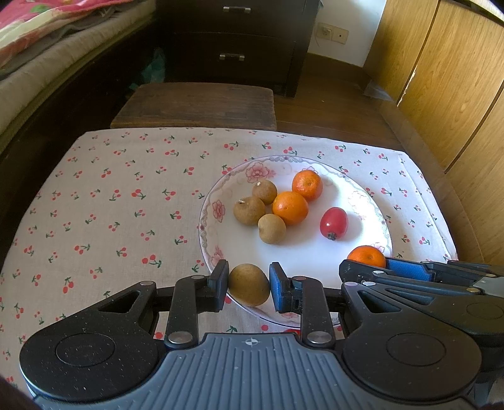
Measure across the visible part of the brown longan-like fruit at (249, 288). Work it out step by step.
Real span: about 2.6 cm
Edges: (249, 264), (249, 306)
Span in pixels = 306 - 264 = 42 px
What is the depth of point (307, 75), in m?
1.08
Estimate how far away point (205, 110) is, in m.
0.36
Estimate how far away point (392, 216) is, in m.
0.27
